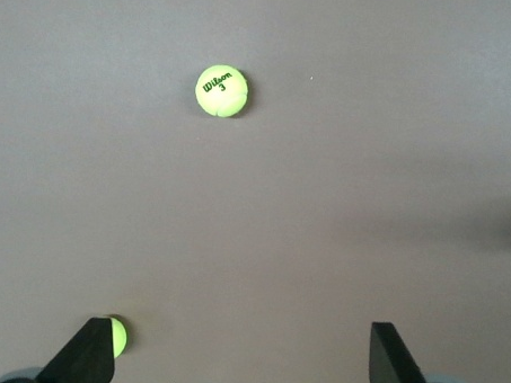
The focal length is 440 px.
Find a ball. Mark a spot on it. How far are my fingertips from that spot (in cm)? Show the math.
Where the fingertips would meet: at (242, 346), depth: about 16.4 cm
Ball: at (222, 91), depth: about 56.1 cm
Forward = object depth - fingertip depth = 56.1 - 16.4 = 39.7 cm
Right of the fingertips: about -5.0 cm
Down from the fingertips: about -17.8 cm
Distance = sqrt(forward^2 + right^2 + down^2) = sqrt(39.7^2 + (-5.0)^2 + (-17.8)^2) = 43.8 cm
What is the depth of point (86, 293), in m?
0.694
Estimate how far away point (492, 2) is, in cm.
57.7
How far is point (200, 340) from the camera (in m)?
0.694
